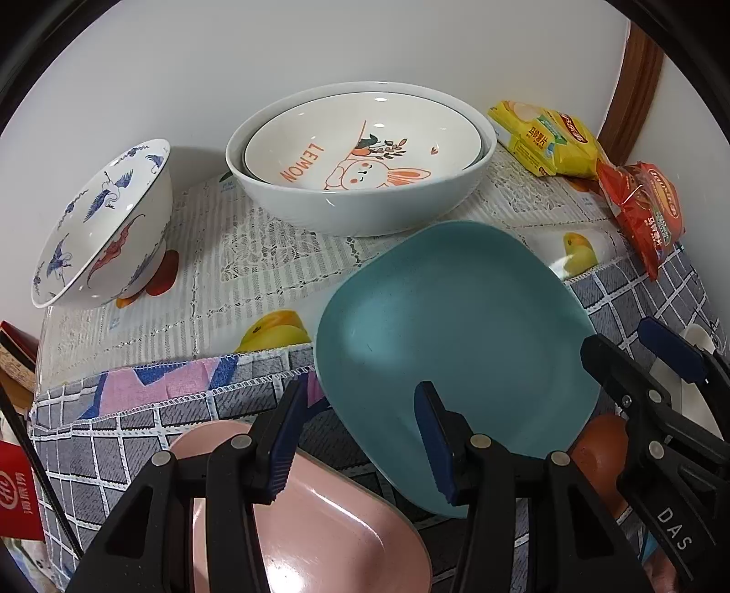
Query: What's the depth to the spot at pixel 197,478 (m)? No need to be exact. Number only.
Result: 0.06
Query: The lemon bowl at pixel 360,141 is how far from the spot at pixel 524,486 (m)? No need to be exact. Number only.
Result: 0.29
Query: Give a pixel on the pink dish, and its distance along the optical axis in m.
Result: 315,538, 0.11 m
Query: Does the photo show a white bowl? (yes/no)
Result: Yes
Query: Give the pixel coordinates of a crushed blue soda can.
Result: Not found
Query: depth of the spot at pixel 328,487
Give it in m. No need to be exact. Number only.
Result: 0.10
